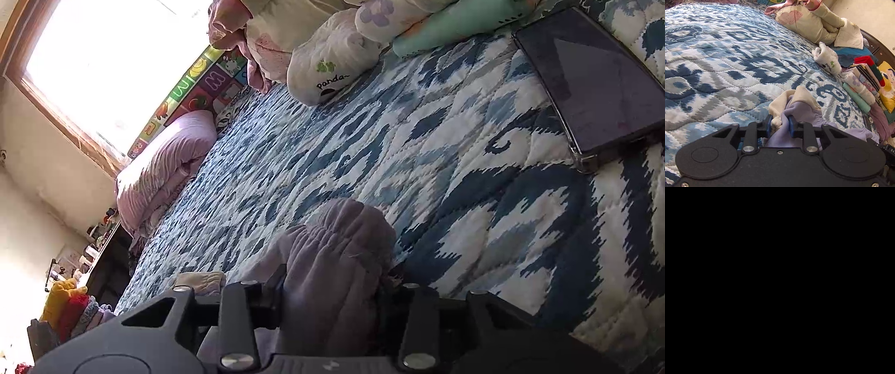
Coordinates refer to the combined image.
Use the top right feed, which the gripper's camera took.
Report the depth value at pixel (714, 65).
About 17.1 centimetres.
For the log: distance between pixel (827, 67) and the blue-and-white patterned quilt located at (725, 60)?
About 43.5 centimetres.
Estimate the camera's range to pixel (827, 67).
About 46.6 centimetres.
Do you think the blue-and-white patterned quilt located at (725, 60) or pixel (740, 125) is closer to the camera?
Pixel (740, 125).
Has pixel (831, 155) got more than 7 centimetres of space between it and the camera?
No.
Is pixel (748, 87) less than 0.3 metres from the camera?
Yes.
